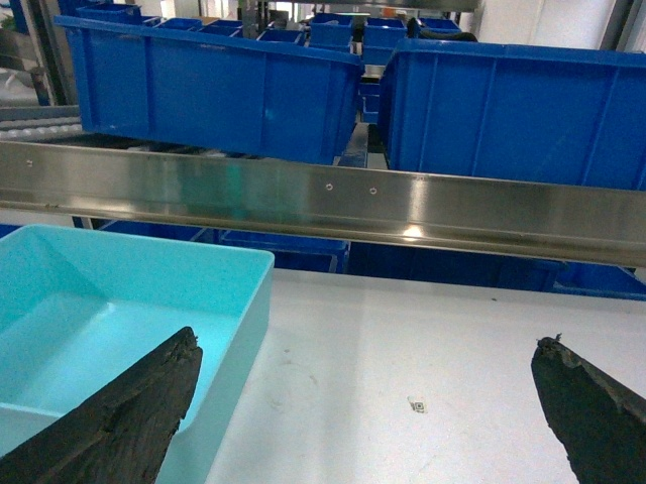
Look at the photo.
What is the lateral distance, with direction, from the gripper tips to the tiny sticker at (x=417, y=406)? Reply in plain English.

Approximately 8 centimeters to the right.

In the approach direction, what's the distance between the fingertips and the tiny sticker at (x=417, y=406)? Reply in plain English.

21 centimeters in the pointing direction.

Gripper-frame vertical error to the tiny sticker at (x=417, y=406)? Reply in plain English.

You'd move 28 centimeters down.

